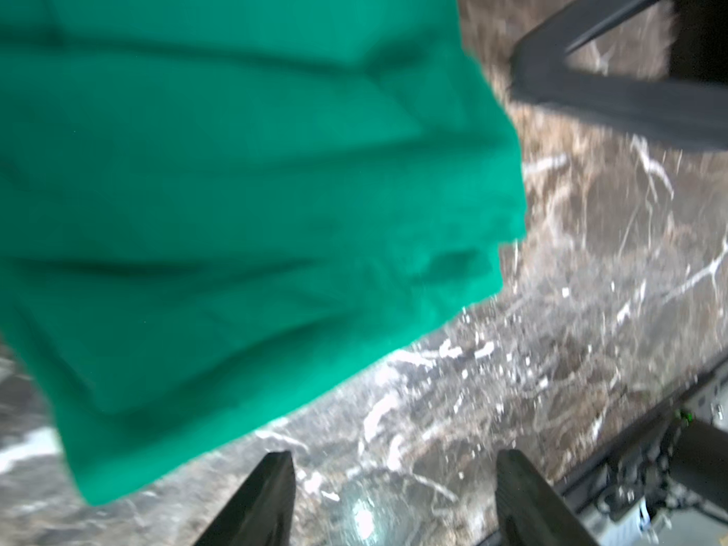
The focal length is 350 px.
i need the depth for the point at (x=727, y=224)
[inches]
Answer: It's roughly 12.4 inches from the lens.
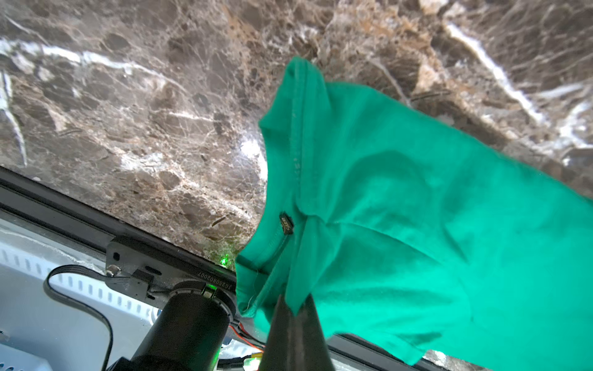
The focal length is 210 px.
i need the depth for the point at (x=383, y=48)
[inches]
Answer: It's roughly 4.4 inches from the lens.
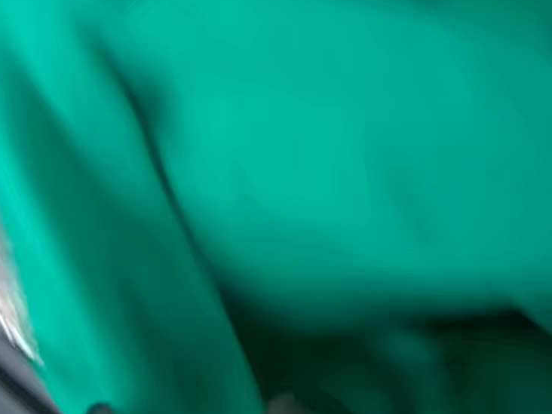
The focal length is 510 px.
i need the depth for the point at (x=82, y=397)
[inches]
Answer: It's roughly 7.3 inches from the lens.
